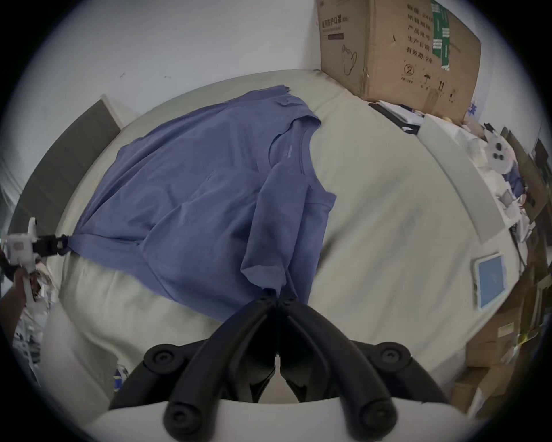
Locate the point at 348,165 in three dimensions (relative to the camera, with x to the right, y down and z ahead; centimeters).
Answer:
(10.0, -7.7, 20.4)

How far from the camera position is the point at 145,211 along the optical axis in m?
0.187

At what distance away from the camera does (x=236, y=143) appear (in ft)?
0.797

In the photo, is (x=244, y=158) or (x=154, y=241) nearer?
(x=154, y=241)

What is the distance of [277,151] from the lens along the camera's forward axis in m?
0.225

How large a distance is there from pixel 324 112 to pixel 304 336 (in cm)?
38.0

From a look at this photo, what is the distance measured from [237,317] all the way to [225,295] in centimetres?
6.3

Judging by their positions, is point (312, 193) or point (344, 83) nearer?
point (312, 193)

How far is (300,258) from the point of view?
0.480ft

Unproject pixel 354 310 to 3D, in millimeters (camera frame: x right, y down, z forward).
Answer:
(70, 78, 120)

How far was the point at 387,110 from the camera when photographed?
30.1 cm

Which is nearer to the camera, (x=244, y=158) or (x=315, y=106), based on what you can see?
(x=244, y=158)

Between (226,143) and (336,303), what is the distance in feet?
0.901

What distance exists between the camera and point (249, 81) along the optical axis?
1.769 feet

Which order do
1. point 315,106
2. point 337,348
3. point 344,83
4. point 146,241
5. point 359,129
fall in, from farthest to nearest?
1. point 344,83
2. point 315,106
3. point 359,129
4. point 146,241
5. point 337,348

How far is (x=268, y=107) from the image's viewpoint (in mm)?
313

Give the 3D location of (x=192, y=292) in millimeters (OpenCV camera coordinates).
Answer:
(-79, 67, 132)

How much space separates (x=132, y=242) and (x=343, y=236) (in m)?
0.260

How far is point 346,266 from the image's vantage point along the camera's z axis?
14.1 centimetres

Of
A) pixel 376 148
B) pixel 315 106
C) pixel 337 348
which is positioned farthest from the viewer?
pixel 315 106

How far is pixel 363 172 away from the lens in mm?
196

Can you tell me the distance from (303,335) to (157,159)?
1.173 ft

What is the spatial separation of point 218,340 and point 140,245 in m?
0.179
